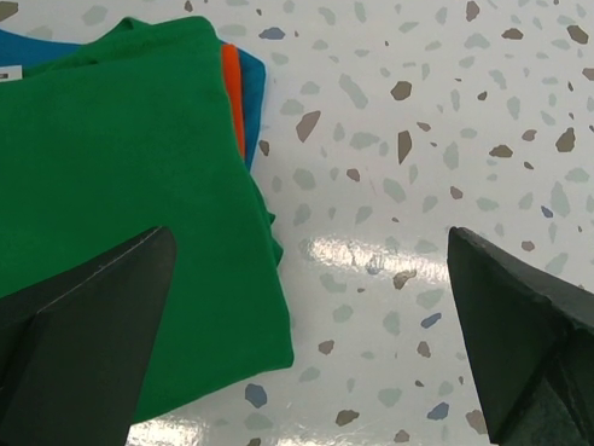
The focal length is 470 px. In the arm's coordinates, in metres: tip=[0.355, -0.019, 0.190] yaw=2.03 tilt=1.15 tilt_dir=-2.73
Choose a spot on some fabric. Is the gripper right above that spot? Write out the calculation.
Fabric: pixel (122, 155)
Spot straight below the gripper: (288, 274)
Gap right in the picture ≈ -0.095 m
Gap up in the picture ≈ 0.057 m
Picture right, in the arm's axes = (cos(yaw), sin(yaw)) = (cos(2.03), sin(2.03)) = (-0.443, 0.896)
Picture up, in the arm's axes = (-sin(yaw), cos(yaw)) = (-0.896, -0.443)
Move = gap right × picture right + gap up × picture up = -0.095 × (-0.443, 0.896) + 0.057 × (-0.896, -0.443) = (-0.009, -0.110) m
Goal = tip + move = (0.355, -0.019) + (-0.009, -0.110) = (0.346, -0.129) m
Distance to move = √((-0.009)² + (-0.110)²) = 0.110 m
Lined up (within 0.02 m)? 0.110 ≥ 0.02, so no
